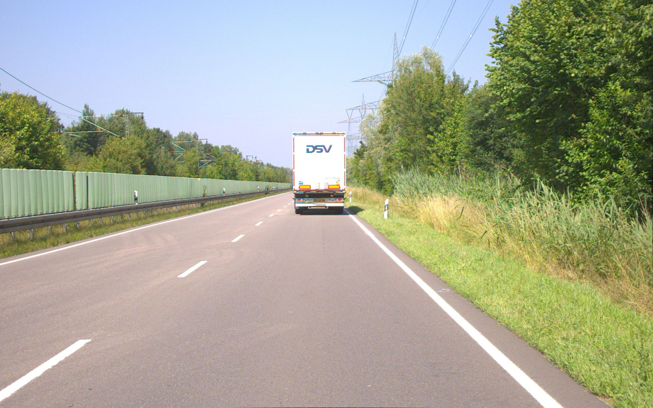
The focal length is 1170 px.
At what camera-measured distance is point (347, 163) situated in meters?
55.1

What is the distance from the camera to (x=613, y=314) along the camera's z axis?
42.9 ft

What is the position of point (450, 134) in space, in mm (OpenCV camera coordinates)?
(7345, -3776, 68013)

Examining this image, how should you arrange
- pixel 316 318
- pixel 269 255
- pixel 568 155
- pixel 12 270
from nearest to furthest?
pixel 316 318 < pixel 12 270 < pixel 269 255 < pixel 568 155

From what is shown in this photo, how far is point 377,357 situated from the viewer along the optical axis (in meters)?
10.2

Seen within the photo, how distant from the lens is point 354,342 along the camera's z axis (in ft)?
37.3

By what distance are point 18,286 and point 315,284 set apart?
14.6 feet

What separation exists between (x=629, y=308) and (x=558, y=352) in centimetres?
391

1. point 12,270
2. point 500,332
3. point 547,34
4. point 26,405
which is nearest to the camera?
point 26,405

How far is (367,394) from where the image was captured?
27.7 ft

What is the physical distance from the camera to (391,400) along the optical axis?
8309 millimetres

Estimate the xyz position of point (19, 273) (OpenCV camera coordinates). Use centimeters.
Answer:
(-517, 124, 1976)

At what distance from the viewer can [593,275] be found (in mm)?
17509

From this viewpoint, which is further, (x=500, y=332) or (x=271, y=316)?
(x=271, y=316)

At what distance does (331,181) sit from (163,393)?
4679cm

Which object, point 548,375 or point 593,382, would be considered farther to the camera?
point 548,375

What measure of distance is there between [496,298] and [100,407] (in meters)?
7.41

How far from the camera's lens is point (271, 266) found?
2116 cm

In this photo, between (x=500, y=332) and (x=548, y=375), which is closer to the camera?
(x=548, y=375)

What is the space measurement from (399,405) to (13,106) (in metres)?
35.3

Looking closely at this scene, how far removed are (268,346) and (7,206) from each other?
18.1m

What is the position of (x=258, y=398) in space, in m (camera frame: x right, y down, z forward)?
(-0.47, 1.41, 8.34)

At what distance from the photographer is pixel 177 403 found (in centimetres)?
821
